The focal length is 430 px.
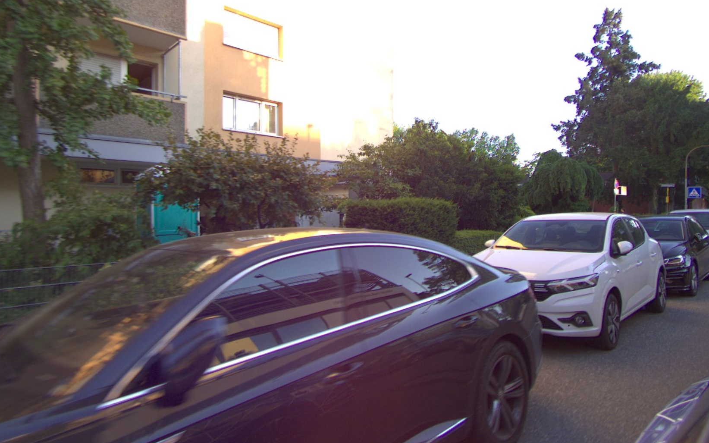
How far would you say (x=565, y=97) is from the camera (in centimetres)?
4484

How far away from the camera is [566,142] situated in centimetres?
4360

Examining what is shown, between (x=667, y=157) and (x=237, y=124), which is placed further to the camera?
(x=667, y=157)

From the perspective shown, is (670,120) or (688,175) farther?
(688,175)

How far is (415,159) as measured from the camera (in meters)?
13.2

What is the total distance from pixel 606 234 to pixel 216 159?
17.7 ft

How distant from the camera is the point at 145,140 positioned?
966cm

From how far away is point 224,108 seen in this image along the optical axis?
1448cm

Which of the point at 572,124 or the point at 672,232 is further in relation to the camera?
the point at 572,124

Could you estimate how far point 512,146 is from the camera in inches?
3136

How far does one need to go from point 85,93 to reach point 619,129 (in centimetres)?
4165

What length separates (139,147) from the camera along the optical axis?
957 centimetres

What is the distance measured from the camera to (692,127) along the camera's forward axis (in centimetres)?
3597

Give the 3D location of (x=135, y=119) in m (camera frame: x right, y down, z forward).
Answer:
(-5.16, -2.30, 9.65)

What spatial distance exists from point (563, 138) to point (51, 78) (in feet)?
150

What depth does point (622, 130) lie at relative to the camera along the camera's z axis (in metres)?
37.5

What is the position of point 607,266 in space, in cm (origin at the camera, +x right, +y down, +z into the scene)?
(280, 48, 499)

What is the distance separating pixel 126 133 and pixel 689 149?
134 feet

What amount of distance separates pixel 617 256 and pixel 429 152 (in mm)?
7905

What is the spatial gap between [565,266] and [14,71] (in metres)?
6.87

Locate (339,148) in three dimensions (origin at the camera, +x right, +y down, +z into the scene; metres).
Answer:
(-0.71, -3.11, 18.70)

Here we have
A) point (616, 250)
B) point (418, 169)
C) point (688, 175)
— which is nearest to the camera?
point (616, 250)

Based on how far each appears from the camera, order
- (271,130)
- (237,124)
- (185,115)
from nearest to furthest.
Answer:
(185,115), (237,124), (271,130)
